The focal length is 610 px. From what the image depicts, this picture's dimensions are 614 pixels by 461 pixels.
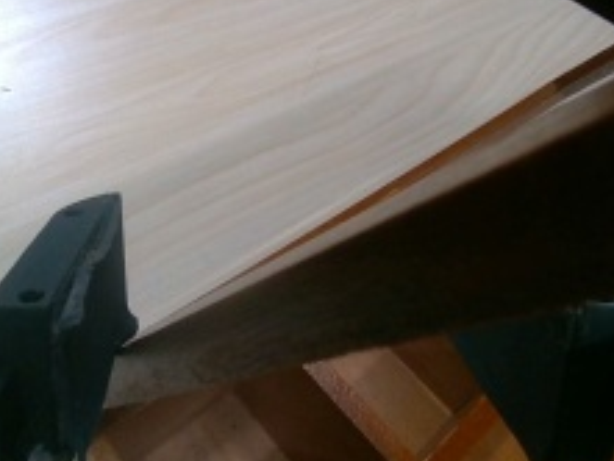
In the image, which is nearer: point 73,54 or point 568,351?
point 568,351

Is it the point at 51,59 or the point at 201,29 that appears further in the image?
the point at 201,29

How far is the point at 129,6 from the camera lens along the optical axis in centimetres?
35.3

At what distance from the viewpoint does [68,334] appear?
7.0 cm

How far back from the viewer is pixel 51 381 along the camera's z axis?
2.75 inches

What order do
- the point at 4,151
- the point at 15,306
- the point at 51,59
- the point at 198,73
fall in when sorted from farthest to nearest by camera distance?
1. the point at 198,73
2. the point at 51,59
3. the point at 4,151
4. the point at 15,306

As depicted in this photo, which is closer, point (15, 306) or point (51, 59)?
point (15, 306)

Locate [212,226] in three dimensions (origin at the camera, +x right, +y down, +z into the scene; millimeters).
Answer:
(-43, -2, 265)

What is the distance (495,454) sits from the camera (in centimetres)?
23.3

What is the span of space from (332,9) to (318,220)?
0.659 ft

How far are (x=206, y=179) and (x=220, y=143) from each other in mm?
27

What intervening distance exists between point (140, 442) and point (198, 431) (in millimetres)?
20

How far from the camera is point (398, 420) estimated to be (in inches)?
9.27

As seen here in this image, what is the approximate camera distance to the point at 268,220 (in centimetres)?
27.8

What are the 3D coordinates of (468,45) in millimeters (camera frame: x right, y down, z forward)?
(113, -132, 441)

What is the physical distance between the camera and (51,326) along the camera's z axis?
6.8 cm

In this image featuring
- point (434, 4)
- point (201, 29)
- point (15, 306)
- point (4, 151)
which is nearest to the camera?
point (15, 306)

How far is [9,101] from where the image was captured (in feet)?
0.903

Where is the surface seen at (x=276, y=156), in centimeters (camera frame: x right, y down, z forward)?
(-1.6, -3.8, 30.7)

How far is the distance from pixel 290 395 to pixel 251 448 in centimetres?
2.9

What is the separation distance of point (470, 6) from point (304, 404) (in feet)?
1.295

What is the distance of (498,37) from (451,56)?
0.203 ft

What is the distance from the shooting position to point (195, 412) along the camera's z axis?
0.686 ft
